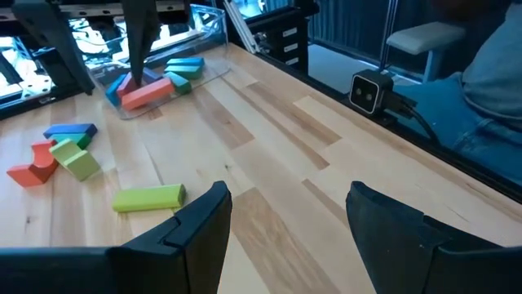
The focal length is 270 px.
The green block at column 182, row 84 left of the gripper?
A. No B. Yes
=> B.
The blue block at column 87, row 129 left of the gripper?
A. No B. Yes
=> B.
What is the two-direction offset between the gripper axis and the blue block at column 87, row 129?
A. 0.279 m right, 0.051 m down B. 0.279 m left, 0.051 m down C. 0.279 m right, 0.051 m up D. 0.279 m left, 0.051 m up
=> B.
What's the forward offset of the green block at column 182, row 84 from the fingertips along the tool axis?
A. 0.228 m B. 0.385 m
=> B.
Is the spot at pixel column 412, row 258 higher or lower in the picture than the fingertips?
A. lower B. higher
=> A.
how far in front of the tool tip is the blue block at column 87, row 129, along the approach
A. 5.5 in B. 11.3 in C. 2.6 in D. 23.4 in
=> B.
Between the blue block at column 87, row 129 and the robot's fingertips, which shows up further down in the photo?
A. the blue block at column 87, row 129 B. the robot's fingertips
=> B.
